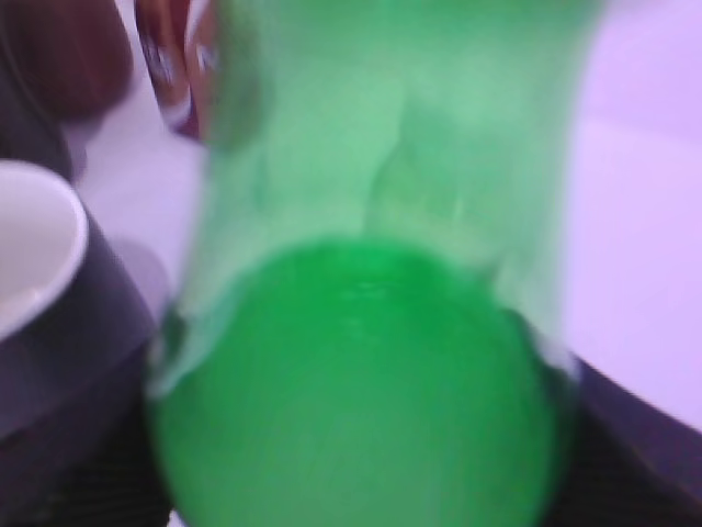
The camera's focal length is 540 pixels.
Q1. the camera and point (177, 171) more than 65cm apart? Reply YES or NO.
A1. NO

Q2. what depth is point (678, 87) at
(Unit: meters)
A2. Approximately 0.31m

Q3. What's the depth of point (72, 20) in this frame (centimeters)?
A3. Approximately 26cm

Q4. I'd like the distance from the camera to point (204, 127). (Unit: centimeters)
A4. Approximately 27cm

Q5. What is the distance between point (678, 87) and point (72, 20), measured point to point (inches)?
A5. Approximately 13in

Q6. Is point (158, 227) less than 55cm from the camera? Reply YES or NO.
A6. YES

